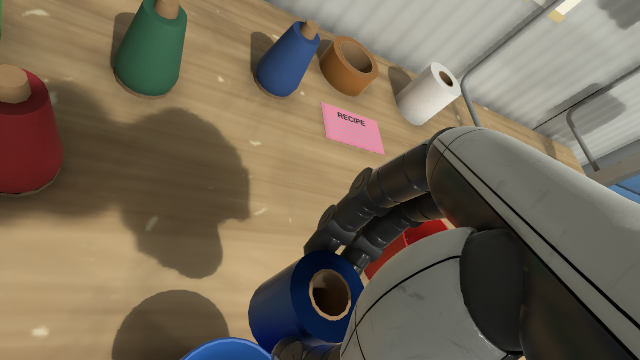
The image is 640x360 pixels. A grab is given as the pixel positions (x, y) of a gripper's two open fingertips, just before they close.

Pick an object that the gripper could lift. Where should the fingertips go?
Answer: [[279, 28], [319, 60]]

